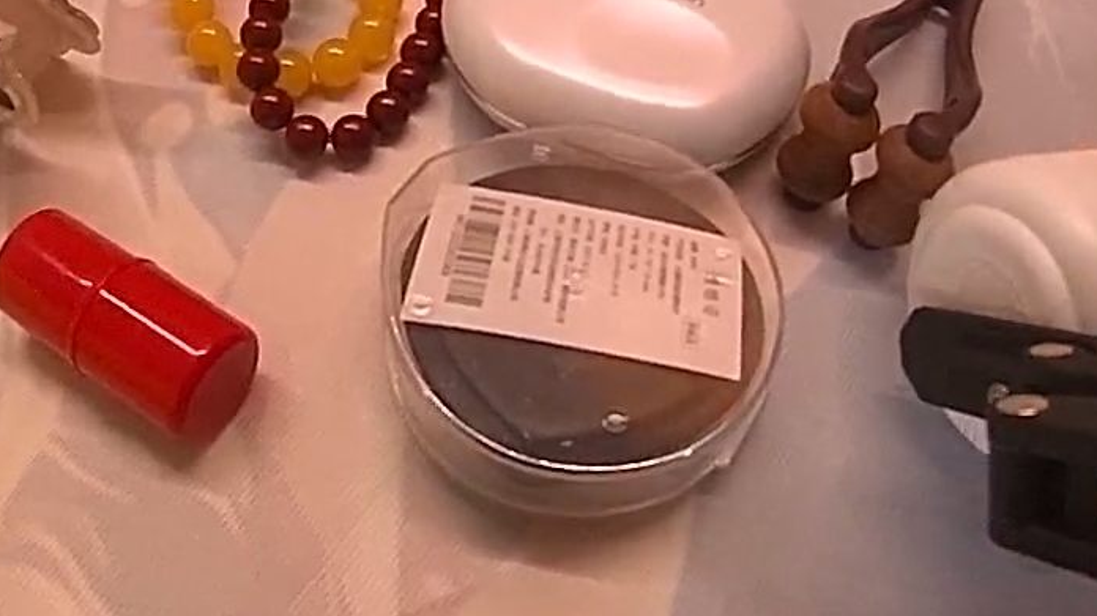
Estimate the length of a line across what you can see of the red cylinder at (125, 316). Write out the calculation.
Physical size ≈ 2.4 cm
Endpoints: (87, 376), (158, 268)
Apparent size = √((158 − 87)² + (376 − 268)²) = 129 px
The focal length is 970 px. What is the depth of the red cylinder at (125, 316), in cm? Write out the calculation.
Depth = focal length × physical size ÷ apparent size = 970 × 2.4 ÷ 129 = 18.0 cm
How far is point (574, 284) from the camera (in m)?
0.174
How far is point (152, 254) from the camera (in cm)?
20.1
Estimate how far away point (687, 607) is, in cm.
17.3
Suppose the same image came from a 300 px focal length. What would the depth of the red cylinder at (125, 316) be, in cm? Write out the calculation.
Depth = focal length × physical size ÷ apparent size = 300 × 2.4 ÷ 129 = 5.6 cm
